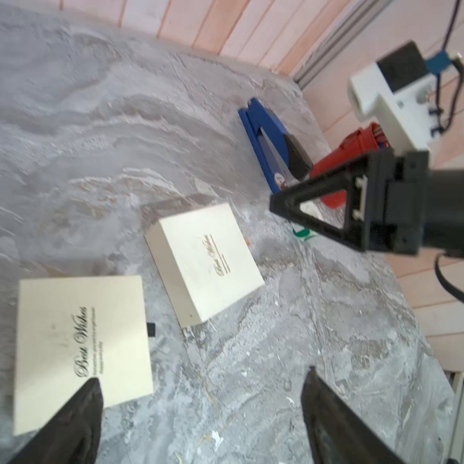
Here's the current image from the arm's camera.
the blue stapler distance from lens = 0.380 m
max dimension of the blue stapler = 0.131 m
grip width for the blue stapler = 0.055 m
